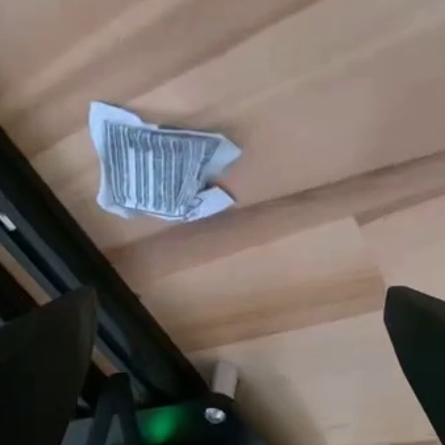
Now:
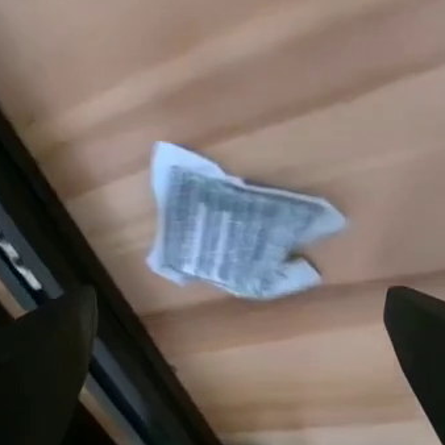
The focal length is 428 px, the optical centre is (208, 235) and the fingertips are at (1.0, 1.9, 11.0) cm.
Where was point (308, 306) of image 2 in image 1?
[230, 226]
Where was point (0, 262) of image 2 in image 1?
out of view
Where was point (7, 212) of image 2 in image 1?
out of view
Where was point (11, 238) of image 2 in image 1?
out of view
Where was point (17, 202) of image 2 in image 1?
out of view
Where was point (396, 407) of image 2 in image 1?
[324, 311]
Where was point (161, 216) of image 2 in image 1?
[102, 162]
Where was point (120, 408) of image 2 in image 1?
[109, 345]
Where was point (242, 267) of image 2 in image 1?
[170, 198]
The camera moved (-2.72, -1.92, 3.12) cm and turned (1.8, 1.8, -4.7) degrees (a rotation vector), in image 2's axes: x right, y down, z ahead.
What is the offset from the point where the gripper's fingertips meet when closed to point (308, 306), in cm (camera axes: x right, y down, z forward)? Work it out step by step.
In image 1: (230, 226)
Lens distortion: small
Without the rotation = (230, 226) rotated by (-1.8, -1.8, 4.7) degrees = (217, 241)
Disparity in x = 217 - 308 = -91 px
Pixels from centre = 217 - 208 = 9 px
Depth = (focal length · move right - pixels from centre · move ahead) / disparity = (428 · (-2.72) - 9 · 3.12) / (-91) = (-1164.16 - 28.08) / (-91) = -1192.24 / (-91) = 13.1 cm
Right of the camera = (x - centre x) · depth / focal length = (308 - 208) · 13.1 / 428 = 3.1 cm
Down from the camera = (y - centre y) · depth / focal length = (306 - 235) · 13.1 / 428 = 2.2 cm
Offset = (right, down, depth) - fingertips = (3.1, 2.2, 13.1) - (1.0, 1.9, 11.0) = (2.1, 0.3, 2.1) cm
Would closing now pinch that exact spot? no
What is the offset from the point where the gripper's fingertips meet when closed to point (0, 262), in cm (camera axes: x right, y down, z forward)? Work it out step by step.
In image 1: out of view, so can't triangulate
Depth by eye ≈ 12.5 cm
Right of the camera = (x - centre x) · depth / focal length = (0 - 208) · 12.5 / 428 = -6.1 cm
Down from the camera = (y - centre y) · depth / focal length = (262 - 235) · 12.5 / 428 = 0.8 cm
Offset = (right, down, depth) - fingertips = (-6.1, 0.8, 12.5) - (1.0, 1.9, 11.0) = (-7.1, -1.1, 1.5) cm
Would closing now pinch that exact spot? no
